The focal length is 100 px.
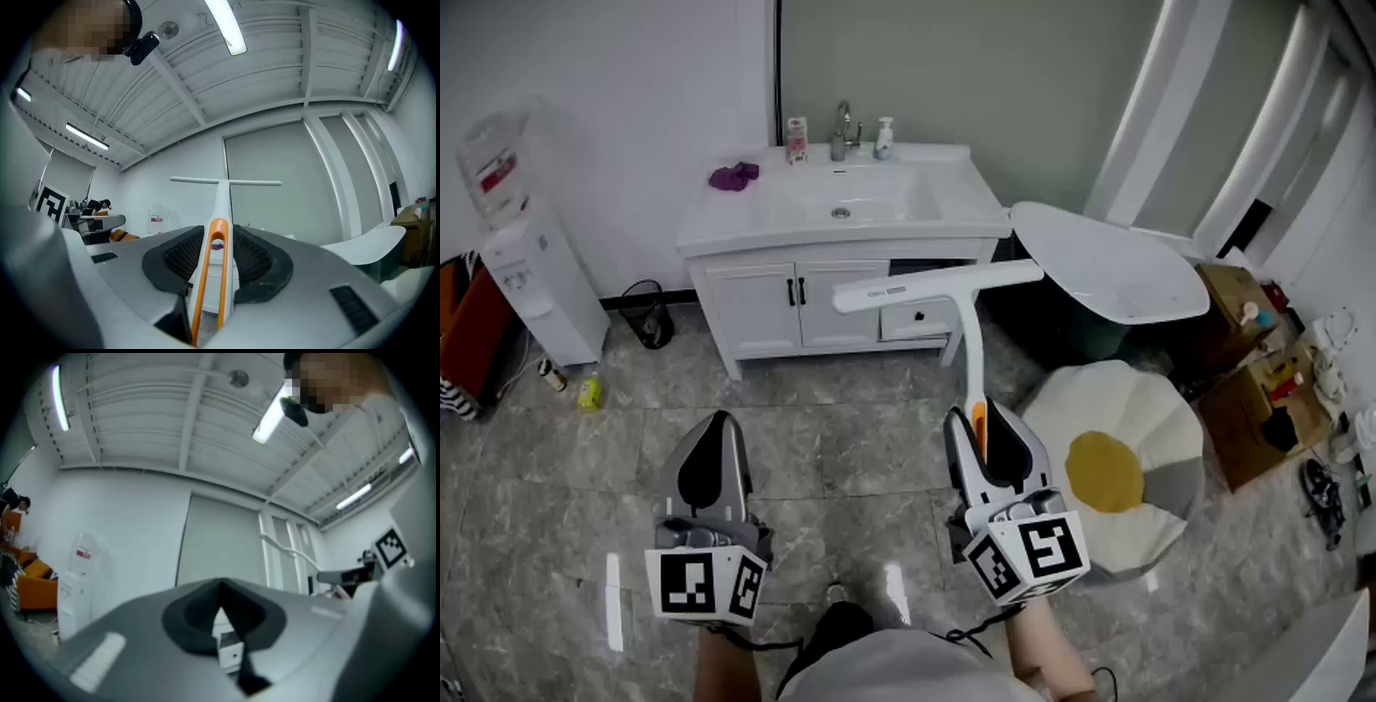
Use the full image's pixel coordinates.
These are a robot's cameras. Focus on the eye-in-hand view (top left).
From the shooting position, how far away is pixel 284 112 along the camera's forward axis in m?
1.40

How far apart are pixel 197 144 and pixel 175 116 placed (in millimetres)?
677

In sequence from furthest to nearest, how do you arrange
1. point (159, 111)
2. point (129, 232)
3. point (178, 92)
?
1. point (129, 232)
2. point (159, 111)
3. point (178, 92)

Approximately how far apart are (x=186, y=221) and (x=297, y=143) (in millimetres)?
2066

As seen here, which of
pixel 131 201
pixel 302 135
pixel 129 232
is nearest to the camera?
pixel 302 135

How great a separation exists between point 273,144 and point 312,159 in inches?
25.08

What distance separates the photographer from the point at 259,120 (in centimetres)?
153.0

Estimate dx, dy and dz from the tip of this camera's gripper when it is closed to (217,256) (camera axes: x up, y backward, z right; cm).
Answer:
(-66.8, -66.0, 0.1)

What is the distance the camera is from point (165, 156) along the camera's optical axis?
2192 mm

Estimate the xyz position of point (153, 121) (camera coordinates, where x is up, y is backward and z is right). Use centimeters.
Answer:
(104.1, -167.1, -125.3)

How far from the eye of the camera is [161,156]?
2.27 m

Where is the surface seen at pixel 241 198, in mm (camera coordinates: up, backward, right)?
(-335, -1395, 313)

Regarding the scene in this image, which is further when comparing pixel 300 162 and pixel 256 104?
pixel 256 104

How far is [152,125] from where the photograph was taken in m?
1.77

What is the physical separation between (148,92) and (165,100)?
1.007 ft

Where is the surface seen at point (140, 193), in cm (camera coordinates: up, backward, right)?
(-45.9, -216.9, -193.5)

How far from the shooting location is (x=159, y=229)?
1.33 m

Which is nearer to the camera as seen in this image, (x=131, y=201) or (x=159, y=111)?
(x=159, y=111)

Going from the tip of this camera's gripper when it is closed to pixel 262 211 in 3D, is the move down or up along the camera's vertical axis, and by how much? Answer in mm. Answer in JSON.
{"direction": "down", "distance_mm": 426}

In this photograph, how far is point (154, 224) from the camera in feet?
4.28

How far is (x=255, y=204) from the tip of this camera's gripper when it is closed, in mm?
1334

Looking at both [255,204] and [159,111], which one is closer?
[255,204]

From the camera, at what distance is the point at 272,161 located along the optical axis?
4.600 feet

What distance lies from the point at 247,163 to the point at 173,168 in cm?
136.0

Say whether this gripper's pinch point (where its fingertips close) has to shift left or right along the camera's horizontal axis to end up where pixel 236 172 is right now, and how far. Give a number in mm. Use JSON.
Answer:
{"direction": "right", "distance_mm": 278}

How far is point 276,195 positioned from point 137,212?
2855 mm

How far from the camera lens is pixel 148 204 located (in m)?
1.91
